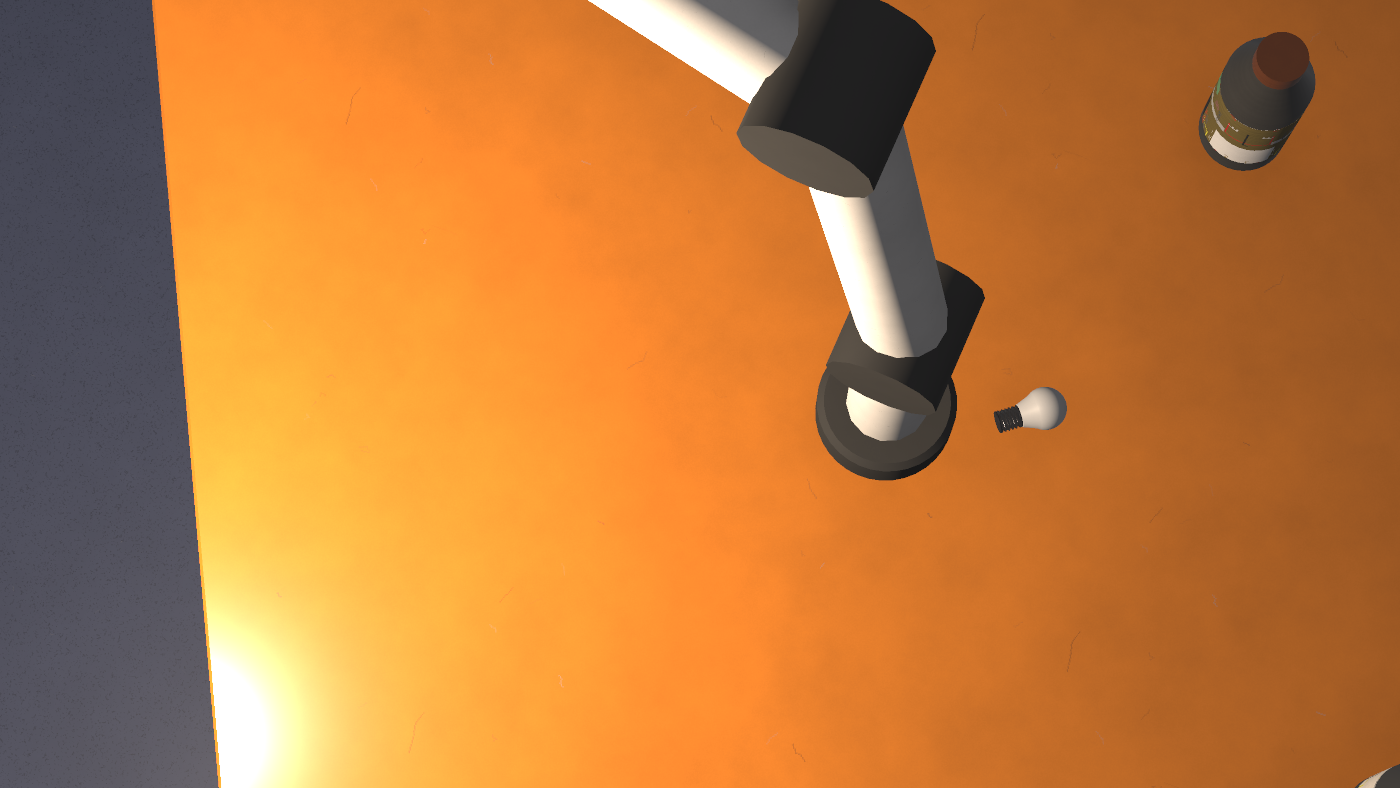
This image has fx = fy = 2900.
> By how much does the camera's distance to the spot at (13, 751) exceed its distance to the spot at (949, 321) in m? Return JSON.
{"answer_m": 1.00}
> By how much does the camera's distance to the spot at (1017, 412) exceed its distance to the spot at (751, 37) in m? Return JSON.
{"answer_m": 0.50}
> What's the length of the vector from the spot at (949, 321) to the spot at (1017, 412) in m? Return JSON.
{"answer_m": 0.21}
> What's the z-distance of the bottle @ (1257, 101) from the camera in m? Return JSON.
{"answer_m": 1.66}
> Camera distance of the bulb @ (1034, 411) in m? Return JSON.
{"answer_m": 1.71}
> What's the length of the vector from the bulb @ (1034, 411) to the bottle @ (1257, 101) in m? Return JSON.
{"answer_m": 0.22}
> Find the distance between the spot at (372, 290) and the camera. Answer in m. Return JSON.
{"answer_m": 1.75}
